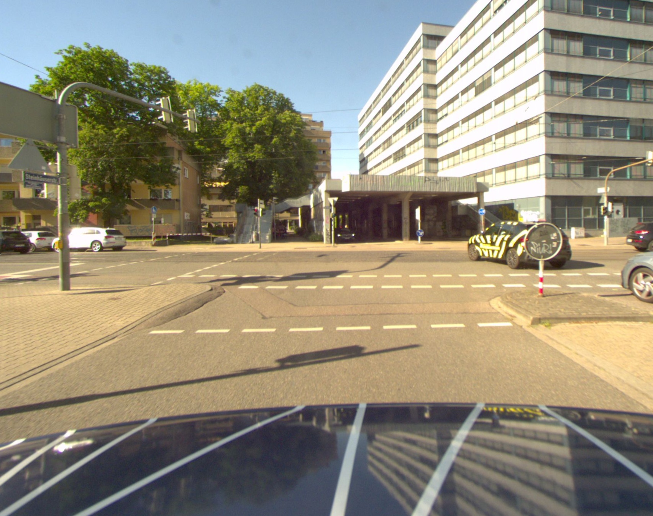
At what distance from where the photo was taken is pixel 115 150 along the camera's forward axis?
30688 millimetres

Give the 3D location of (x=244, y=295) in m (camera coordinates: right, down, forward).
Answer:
(-1.88, 0.87, 8.68)

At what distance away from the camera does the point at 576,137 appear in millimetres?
28796

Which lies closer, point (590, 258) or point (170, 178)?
point (590, 258)

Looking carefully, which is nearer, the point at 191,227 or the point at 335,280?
the point at 335,280

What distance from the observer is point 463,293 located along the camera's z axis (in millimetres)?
7865

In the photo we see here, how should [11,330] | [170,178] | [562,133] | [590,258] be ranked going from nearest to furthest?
[11,330] → [590,258] → [562,133] → [170,178]

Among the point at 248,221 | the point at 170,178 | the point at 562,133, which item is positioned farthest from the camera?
the point at 248,221

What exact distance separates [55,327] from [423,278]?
822 cm

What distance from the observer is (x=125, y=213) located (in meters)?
33.7

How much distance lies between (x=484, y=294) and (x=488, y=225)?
31.4m

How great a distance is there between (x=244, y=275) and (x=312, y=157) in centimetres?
4549

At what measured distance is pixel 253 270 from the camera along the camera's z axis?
13196 mm

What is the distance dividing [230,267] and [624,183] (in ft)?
119

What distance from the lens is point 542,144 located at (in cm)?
2895

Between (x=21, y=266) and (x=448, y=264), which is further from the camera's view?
(x=21, y=266)

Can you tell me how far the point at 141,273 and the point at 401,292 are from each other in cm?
960

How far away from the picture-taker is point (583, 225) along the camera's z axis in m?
30.0

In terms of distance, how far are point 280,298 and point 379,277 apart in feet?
11.7

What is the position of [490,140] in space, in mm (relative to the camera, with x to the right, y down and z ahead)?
(19201, -13606, 37910)

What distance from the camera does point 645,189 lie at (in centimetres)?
3012

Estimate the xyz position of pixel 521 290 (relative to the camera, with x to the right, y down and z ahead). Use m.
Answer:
(4.58, 0.77, 7.78)

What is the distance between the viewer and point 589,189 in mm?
29402
